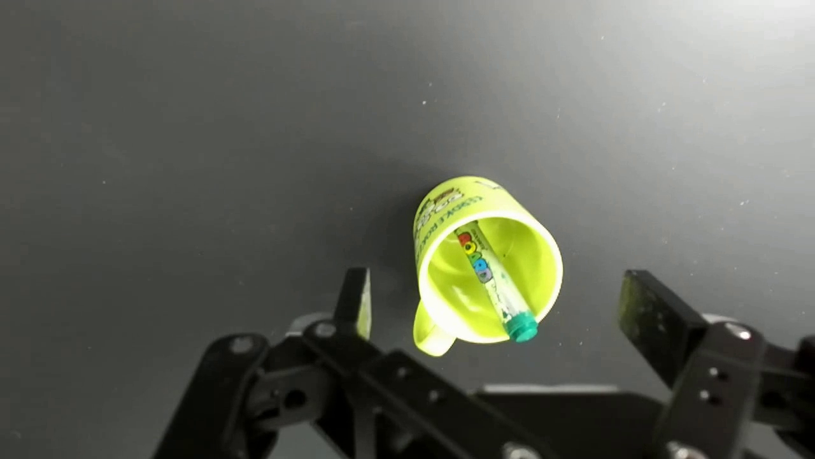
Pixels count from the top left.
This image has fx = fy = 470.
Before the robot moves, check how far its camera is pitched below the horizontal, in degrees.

~71°

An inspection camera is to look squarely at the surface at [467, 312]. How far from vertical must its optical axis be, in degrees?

~84°

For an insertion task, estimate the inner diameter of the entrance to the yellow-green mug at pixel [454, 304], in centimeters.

~7.9 centimetres

